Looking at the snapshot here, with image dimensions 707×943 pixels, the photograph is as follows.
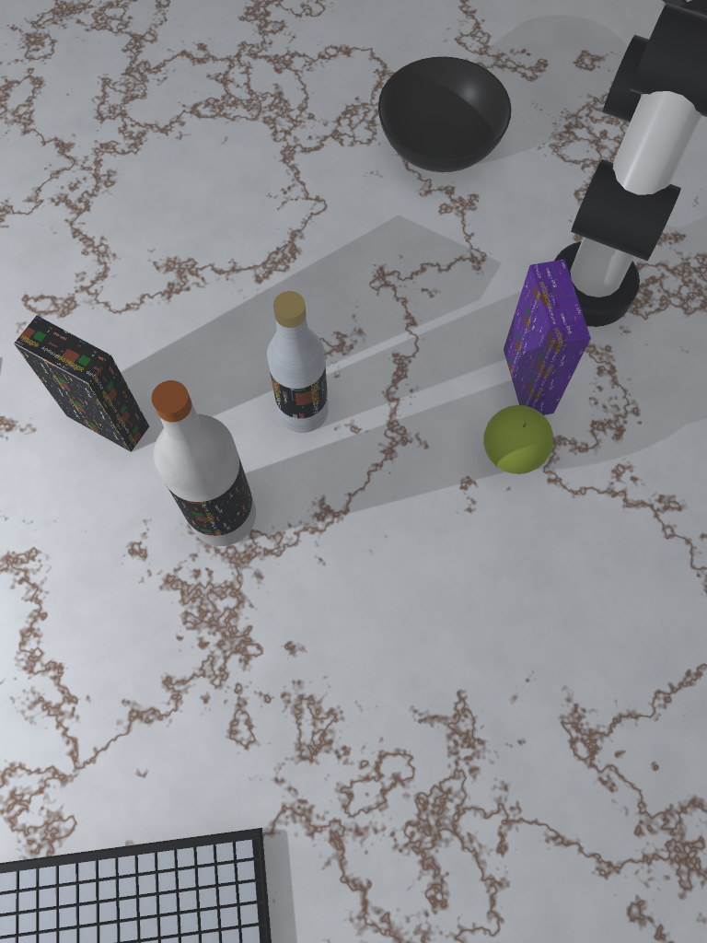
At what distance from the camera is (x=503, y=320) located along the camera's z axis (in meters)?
1.087

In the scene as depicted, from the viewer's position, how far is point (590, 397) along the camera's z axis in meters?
1.048

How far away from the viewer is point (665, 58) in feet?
2.751

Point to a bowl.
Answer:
(444,113)

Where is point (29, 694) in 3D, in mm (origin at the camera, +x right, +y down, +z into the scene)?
(-341, 235, 925)

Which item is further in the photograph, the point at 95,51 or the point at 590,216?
the point at 95,51

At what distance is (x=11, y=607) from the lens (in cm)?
95.9

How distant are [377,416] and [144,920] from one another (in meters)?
0.578

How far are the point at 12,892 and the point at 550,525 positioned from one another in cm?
66.4

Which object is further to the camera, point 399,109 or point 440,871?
point 399,109

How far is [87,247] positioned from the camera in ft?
3.702

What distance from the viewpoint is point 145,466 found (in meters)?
1.018

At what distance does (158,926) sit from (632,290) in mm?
864

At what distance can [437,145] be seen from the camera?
1180 mm

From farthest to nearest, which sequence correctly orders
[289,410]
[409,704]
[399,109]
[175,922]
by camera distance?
[399,109]
[289,410]
[409,704]
[175,922]

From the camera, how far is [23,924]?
32.74 inches

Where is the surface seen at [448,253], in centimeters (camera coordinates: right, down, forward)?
(12.2, -27.8, 112.2)

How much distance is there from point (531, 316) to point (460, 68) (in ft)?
1.431
